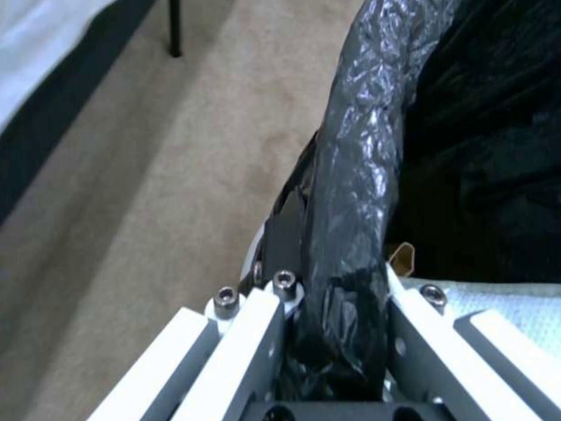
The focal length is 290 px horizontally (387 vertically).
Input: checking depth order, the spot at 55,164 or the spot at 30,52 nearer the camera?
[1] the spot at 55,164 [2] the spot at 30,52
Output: 2
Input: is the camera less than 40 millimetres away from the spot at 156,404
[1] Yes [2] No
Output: 2
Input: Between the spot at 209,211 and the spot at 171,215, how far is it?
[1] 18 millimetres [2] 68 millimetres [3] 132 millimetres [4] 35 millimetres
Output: 2
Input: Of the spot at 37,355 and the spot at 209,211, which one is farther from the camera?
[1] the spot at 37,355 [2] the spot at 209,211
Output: 2
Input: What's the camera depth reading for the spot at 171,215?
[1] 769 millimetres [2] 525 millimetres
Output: 2
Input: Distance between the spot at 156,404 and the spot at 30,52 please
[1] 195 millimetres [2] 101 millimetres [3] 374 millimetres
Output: 1
